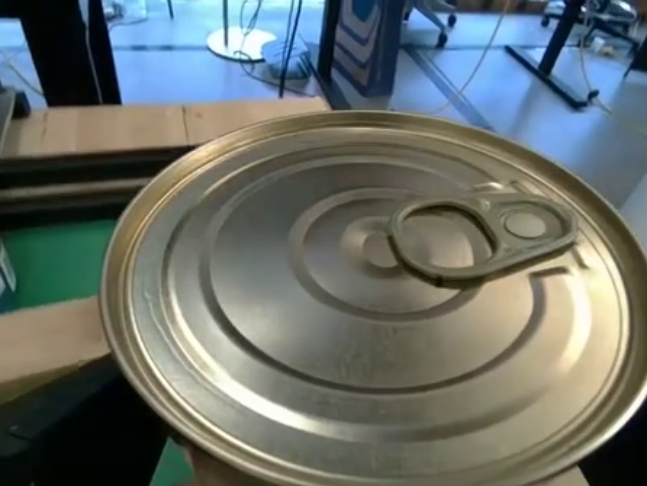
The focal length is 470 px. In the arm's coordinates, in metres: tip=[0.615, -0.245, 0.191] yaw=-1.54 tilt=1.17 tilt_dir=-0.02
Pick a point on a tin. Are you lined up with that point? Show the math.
Tin: pixel (383, 312)
Spot straight below the gripper: (365, 345)
Gap right in the image ~ -0.005 m (measured in the arm's xy plane; from this camera angle, the point appears right of the landing spot)
Gap up in the image ~ -0.017 m (measured in the arm's xy plane; from this camera angle, the point appears above the landing spot)
Image right, in the arm's axes = (cos(yaw), sin(yaw)) = (cos(-1.54), sin(-1.54)) = (0.031, -1.000)
Image up, in the arm's axes = (-sin(yaw), cos(yaw)) = (1.000, 0.031)
Move = gap right * image right + gap up * image up = -0.005 * (0.031, -1.000) + (-0.017) * (1.000, 0.031) = (-0.017, 0.004) m
Goal = tip + move = (0.615, -0.245) + (-0.017, 0.004) = (0.598, -0.241) m
Distance to move = sqrt((-0.017)**2 + 0.004**2) = 0.017 m
Lined up (within 0.02 m)? 0.017 < 0.02, so yes
